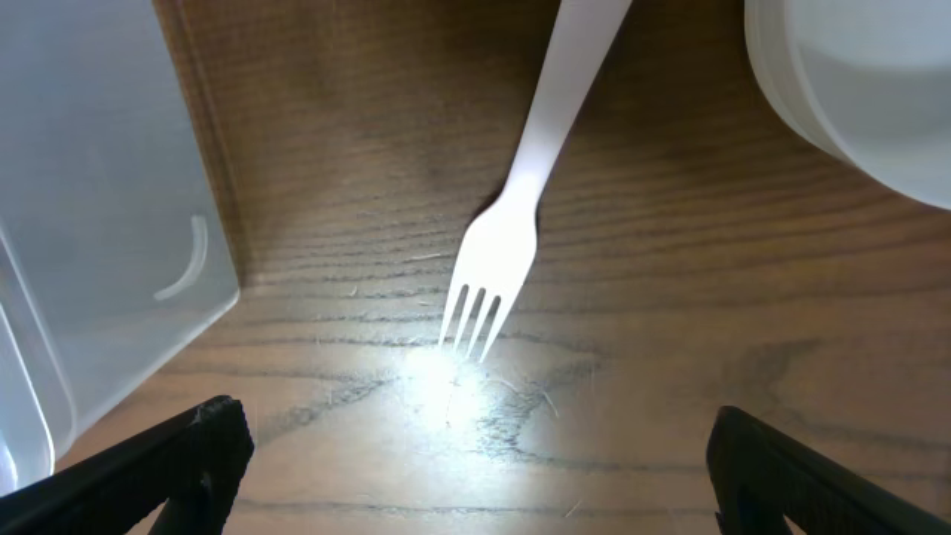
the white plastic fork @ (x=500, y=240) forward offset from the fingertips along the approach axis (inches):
3.3
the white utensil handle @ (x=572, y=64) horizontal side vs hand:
right
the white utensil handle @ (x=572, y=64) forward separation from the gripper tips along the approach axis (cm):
8.9
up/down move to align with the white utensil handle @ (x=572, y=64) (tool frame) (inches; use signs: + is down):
-2.6
